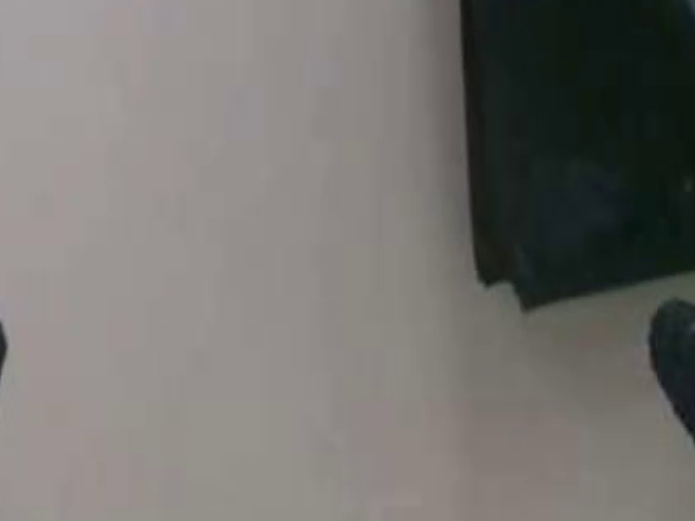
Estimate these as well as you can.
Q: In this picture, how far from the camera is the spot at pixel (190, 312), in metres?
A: ~0.454 m.
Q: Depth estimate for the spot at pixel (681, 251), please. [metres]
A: ~0.441 m.
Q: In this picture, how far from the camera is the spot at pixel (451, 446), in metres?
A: ~0.489 m.
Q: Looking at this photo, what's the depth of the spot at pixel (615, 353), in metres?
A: ~0.482 m.
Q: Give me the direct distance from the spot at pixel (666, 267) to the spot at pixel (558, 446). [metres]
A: ~0.105 m.
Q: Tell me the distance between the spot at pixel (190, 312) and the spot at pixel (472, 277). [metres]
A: ~0.162 m.
